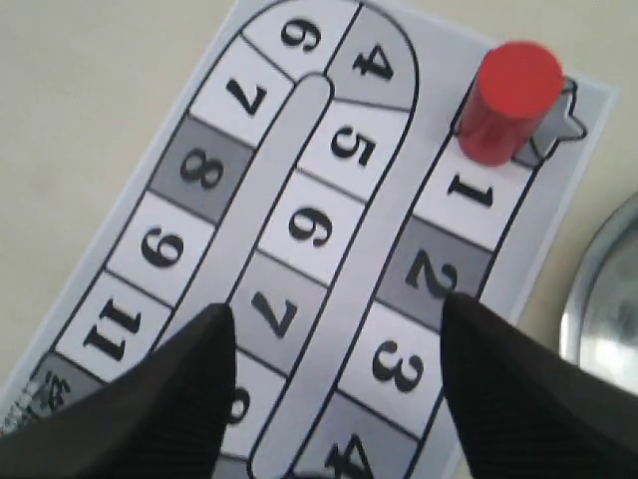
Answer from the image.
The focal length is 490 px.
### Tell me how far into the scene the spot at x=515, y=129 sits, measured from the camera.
21.3 centimetres

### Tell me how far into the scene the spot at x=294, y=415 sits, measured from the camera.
23.6 centimetres

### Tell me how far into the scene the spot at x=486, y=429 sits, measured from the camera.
8.9 centimetres

